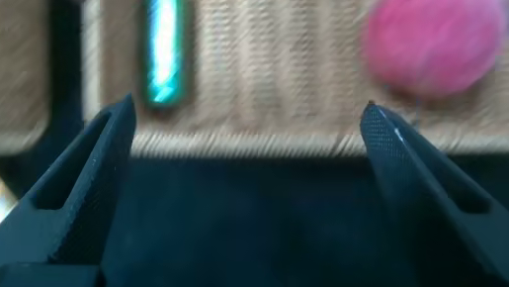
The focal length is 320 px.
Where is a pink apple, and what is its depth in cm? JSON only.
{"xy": [437, 33], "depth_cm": 15.0}
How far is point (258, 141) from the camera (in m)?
0.166
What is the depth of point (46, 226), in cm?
7.4
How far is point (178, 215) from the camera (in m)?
0.239
